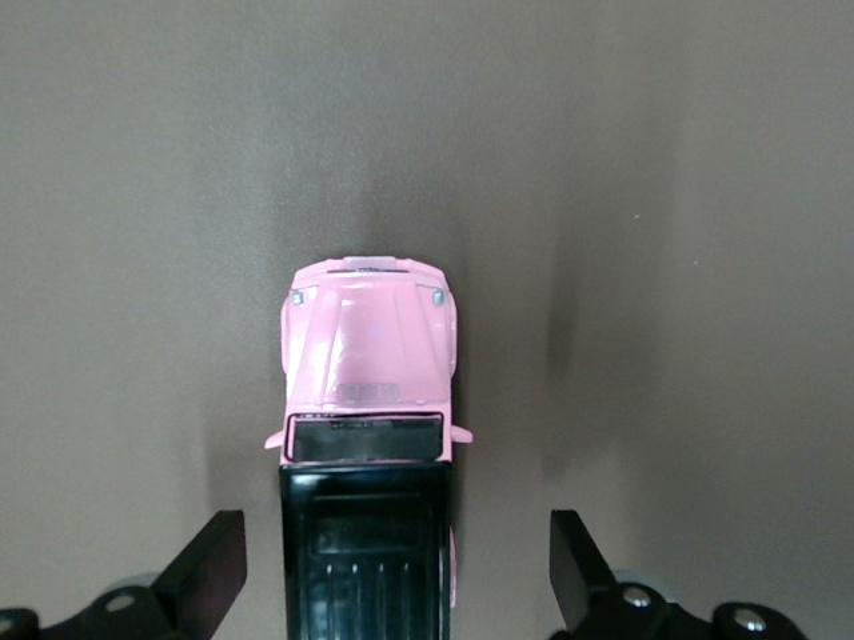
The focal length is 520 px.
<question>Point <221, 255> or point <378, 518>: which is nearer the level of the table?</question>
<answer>point <221, 255></answer>
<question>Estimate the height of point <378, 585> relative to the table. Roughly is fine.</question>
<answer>about 43 millimetres</answer>
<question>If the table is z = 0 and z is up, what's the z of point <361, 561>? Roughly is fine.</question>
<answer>about 42 millimetres</answer>
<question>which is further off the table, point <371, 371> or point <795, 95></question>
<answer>point <371, 371></answer>
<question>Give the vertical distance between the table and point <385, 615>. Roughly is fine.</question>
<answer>about 43 millimetres</answer>
